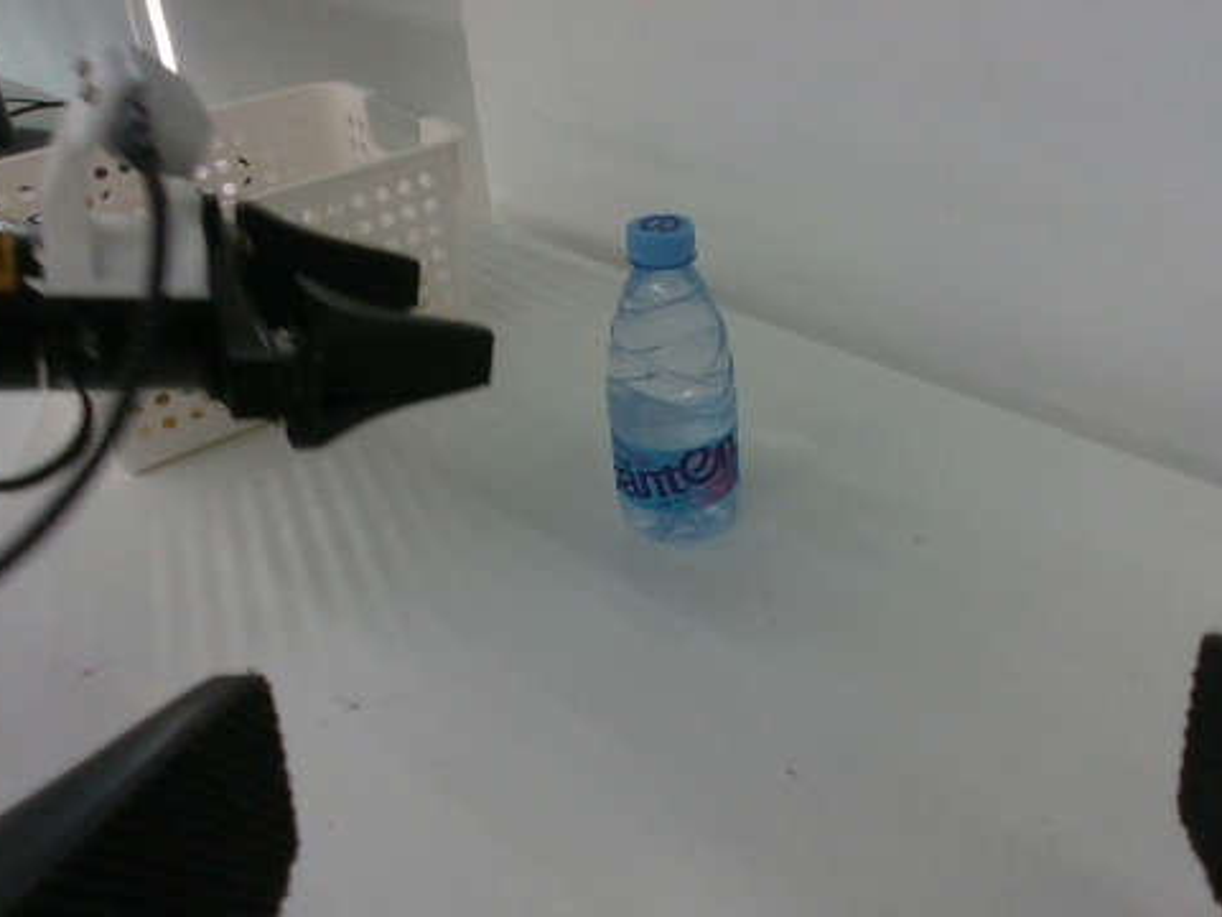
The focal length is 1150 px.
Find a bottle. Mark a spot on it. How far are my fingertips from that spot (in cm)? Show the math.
Where the fingertips would meet: at (747, 774), depth ~ 11.9 cm
Bottle: at (673, 383), depth ~ 54.3 cm
Forward = object depth - fingertip depth = 54.3 - 11.9 = 42.4 cm
Right of the fingertips ~ -0.9 cm
Down from the fingertips ~ -7.0 cm
Distance = sqrt(forward**2 + right**2 + down**2) = sqrt(42.4**2 + (-0.9)**2 + (-7.0)**2) = 43.0 cm
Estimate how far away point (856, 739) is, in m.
0.474
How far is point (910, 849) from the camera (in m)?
0.429
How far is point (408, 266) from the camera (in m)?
0.486
